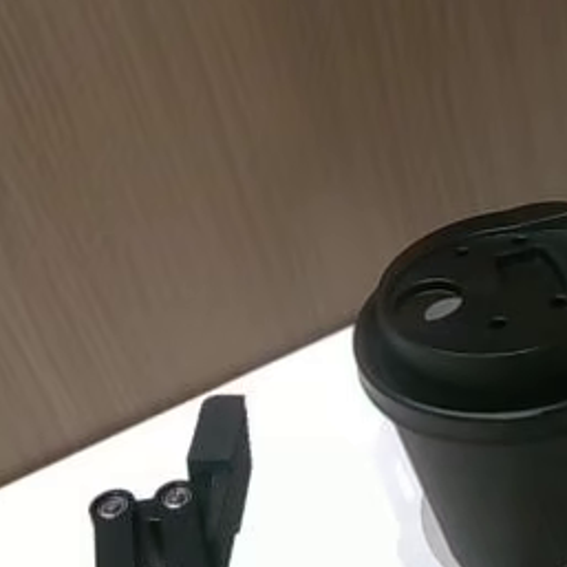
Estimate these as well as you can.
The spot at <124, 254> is 6 centimeters above the table.
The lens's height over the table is 23 centimeters.
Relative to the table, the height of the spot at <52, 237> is 8 centimeters.
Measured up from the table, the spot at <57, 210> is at 9 centimeters.
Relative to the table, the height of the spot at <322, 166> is 7 centimeters.
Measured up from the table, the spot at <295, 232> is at 4 centimeters.
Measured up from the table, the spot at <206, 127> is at 10 centimeters.
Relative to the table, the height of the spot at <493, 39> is 10 centimeters.
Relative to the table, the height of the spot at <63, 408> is 0 centimeters.
